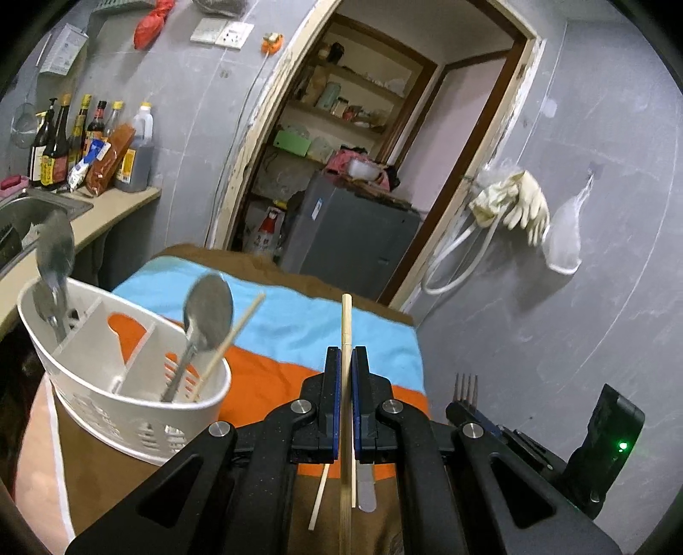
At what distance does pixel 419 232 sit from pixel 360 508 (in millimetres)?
966

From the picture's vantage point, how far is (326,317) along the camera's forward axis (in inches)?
17.00

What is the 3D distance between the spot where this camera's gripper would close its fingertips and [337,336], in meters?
0.286

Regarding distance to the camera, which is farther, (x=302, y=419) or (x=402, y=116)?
(x=402, y=116)

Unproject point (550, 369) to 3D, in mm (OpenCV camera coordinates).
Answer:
(544, 211, 503)

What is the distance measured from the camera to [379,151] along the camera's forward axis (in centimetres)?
185.1

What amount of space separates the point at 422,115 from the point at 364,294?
4.587 ft

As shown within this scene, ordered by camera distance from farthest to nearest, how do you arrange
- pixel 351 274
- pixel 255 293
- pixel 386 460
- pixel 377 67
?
1. pixel 377 67
2. pixel 351 274
3. pixel 255 293
4. pixel 386 460

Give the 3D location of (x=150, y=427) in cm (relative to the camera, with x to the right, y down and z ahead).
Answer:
(-12.5, 9.0, 11.8)

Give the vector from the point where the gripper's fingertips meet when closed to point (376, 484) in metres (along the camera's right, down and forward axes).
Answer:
(0.037, 0.184, 0.102)

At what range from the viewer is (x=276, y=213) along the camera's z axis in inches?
66.97

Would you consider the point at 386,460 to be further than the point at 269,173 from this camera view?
No

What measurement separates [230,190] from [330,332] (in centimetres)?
54.1

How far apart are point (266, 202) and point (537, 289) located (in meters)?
1.802

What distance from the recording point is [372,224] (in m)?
1.222

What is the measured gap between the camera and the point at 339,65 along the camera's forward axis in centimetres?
144.3

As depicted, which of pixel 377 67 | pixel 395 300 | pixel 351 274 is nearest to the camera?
pixel 395 300

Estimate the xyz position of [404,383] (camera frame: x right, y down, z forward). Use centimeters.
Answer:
(10.2, 15.9, 41.1)

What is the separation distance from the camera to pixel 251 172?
2.357 feet

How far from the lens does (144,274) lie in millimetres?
313

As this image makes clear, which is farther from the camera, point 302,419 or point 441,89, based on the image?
point 441,89

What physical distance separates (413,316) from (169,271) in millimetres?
913

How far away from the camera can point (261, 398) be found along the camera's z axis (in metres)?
0.273

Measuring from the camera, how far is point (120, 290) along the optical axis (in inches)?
10.65

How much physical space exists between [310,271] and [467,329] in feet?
2.547

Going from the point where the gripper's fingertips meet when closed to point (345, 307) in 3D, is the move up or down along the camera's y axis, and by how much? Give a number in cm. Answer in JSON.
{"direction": "up", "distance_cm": 2.5}

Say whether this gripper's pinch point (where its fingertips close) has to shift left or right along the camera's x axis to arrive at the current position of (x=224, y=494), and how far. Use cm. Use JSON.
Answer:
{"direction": "left", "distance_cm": 3.1}
